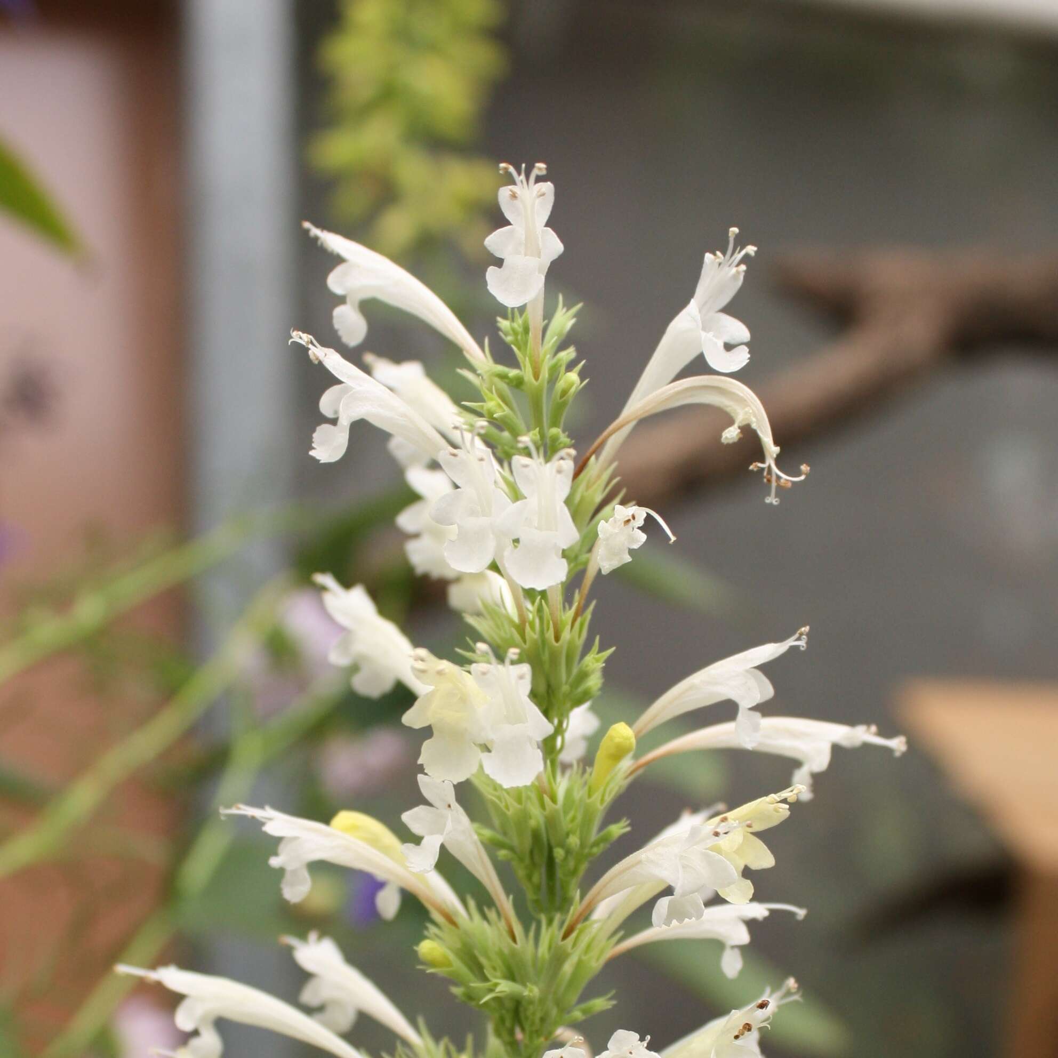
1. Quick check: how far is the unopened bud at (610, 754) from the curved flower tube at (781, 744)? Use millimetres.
18 mm.
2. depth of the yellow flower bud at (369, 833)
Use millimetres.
174 mm.
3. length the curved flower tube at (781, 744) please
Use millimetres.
28 mm.
